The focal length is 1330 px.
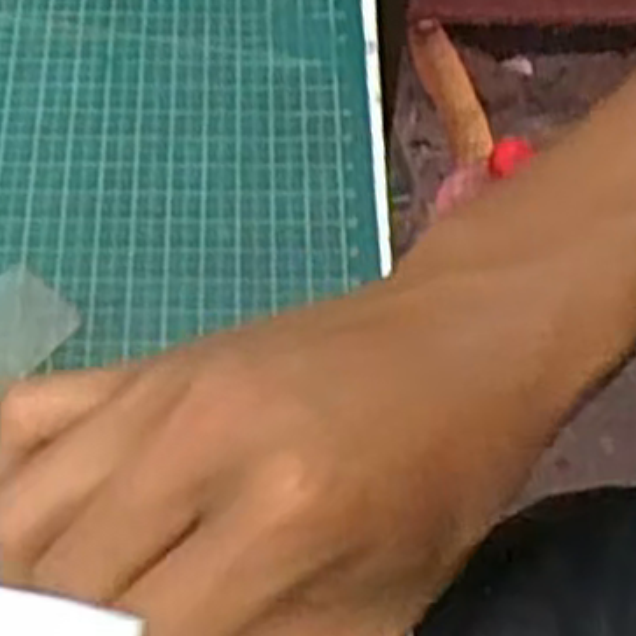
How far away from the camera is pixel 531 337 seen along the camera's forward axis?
305 mm

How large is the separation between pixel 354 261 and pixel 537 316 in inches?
3.14

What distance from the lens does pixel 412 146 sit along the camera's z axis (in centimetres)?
127.0

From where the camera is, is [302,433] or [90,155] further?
[90,155]

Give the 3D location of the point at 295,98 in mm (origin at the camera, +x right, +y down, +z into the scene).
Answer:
(-7, -67, 405)

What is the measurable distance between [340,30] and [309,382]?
0.179 metres

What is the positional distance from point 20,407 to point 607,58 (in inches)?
44.44

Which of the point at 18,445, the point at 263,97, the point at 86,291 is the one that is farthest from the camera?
the point at 263,97

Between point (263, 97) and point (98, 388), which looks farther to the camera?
point (263, 97)

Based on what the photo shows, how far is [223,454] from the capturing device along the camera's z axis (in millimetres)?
261

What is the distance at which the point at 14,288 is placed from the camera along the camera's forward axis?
365 mm

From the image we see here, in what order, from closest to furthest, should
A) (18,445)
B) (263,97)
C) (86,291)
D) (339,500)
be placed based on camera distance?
(339,500) < (18,445) < (86,291) < (263,97)

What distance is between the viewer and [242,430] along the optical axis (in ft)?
0.857

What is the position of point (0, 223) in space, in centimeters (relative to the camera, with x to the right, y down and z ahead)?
(-9.1, -2.7, 37.7)

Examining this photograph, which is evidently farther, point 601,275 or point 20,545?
point 601,275

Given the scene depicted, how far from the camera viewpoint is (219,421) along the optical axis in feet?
0.860

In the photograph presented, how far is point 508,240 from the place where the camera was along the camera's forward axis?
12.55 inches

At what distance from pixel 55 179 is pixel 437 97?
2.107 feet

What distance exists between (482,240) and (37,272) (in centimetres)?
12.7

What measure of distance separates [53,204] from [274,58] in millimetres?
85

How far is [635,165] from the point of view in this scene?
1.073 ft

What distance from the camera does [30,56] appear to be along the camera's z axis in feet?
1.339

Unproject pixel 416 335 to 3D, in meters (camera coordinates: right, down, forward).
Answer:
(0.022, 0.004, 0.301)
